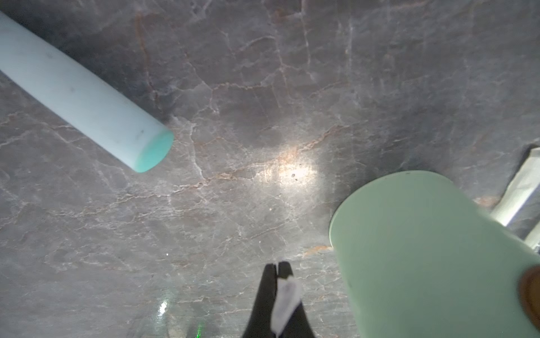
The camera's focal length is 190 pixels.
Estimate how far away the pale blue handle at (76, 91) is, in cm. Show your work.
Physical span ≈ 2.4 cm
Opposite edges: (59, 116), (91, 72)
Span in the image = √((91 - 59)² + (116 - 72)²) = 54 px
Distance from the camera = focal length · physical span / span in the image = 190 · 2.4 / 54 = 8.4 cm
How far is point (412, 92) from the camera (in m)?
0.110
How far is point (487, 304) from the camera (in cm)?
7.6
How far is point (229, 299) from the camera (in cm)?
23.2
